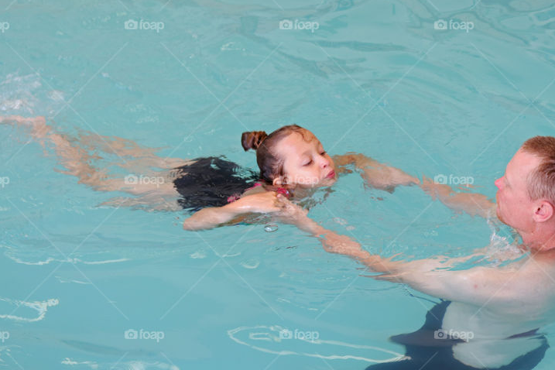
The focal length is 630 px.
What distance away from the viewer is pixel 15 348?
3.18 m

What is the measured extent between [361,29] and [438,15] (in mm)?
767

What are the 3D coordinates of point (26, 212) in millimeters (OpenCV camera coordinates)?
(-1524, 168, 3873)

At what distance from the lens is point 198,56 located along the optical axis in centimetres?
531

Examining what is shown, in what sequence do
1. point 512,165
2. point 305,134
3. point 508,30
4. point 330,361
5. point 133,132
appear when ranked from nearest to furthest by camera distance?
1. point 512,165
2. point 330,361
3. point 305,134
4. point 133,132
5. point 508,30

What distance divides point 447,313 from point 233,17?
12.5 feet

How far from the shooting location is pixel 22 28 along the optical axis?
5.44 m

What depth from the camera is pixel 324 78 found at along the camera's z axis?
16.8 feet

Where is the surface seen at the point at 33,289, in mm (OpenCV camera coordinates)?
(-1327, 571, 3459)

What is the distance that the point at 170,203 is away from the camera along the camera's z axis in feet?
12.8

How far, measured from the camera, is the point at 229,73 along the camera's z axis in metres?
5.17

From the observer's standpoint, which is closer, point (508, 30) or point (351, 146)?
point (351, 146)

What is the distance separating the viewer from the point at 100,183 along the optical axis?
13.1 feet

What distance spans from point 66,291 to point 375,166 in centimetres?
199

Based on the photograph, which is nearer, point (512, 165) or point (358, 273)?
point (512, 165)

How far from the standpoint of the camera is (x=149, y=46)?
5.36 meters

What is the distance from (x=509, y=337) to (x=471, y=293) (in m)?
0.43

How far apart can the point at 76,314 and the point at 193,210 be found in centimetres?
89

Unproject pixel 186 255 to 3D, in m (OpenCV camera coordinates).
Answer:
(-0.53, 0.41, 3.71)

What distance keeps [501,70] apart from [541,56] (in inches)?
17.4

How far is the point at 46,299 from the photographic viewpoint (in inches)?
134

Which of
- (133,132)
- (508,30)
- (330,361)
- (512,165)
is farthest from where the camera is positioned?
(508,30)

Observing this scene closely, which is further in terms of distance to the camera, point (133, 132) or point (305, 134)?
point (133, 132)
